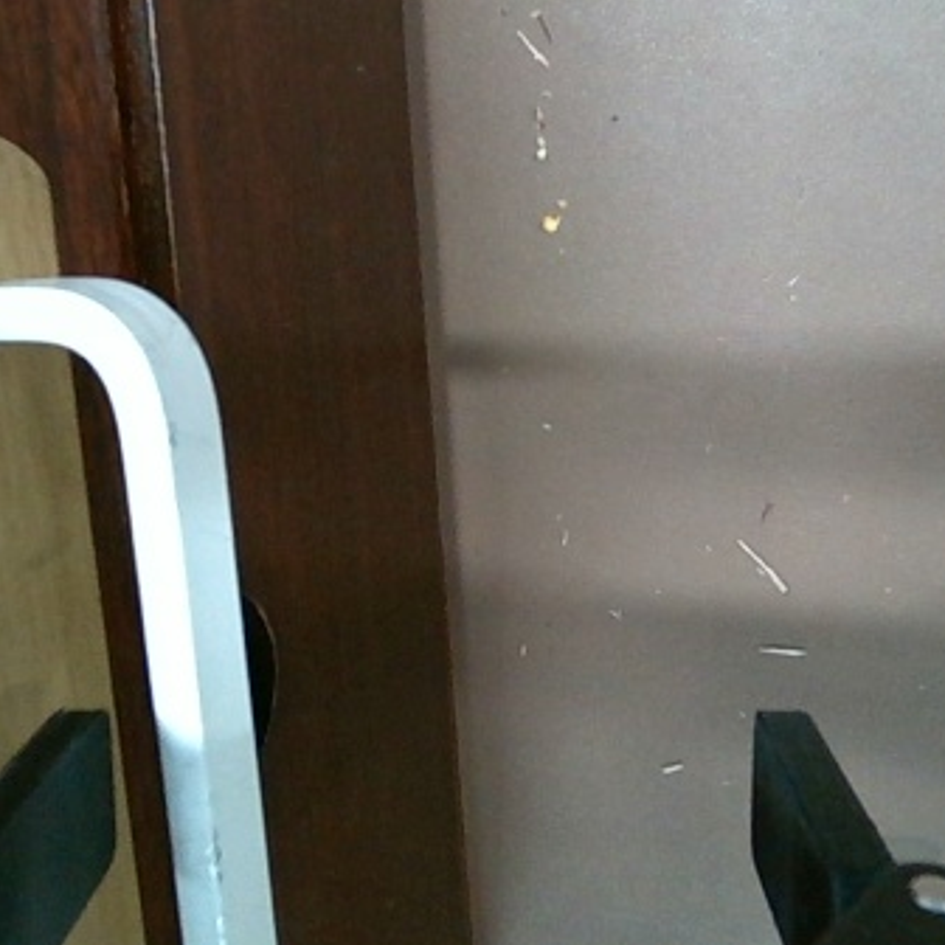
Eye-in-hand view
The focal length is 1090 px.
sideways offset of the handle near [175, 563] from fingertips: 3 cm to the left
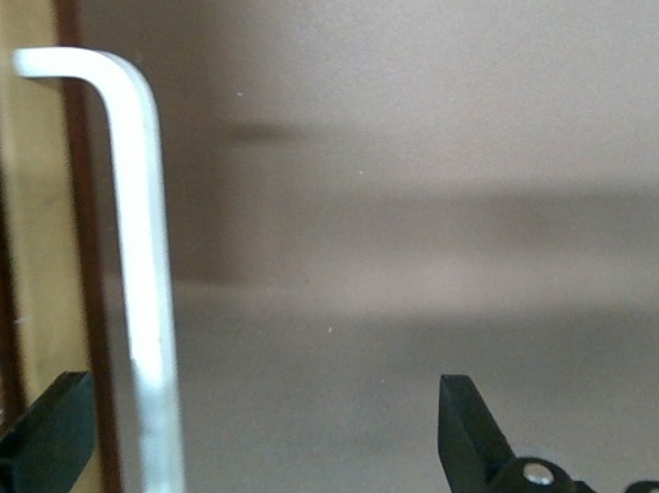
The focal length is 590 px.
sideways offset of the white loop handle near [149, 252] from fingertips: 3 cm to the left
